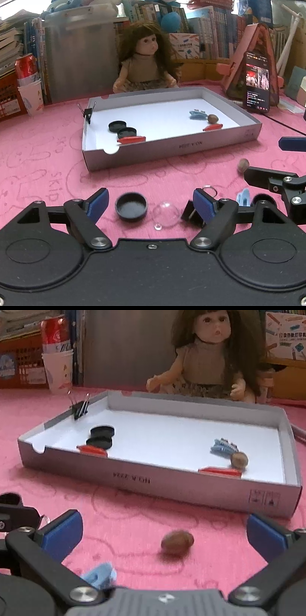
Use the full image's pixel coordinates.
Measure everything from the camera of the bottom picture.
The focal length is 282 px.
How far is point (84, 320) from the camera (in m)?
0.602
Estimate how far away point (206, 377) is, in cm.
50.5
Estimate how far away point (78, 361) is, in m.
0.634
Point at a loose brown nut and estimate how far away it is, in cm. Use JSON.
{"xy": [177, 541], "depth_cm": 19.1}
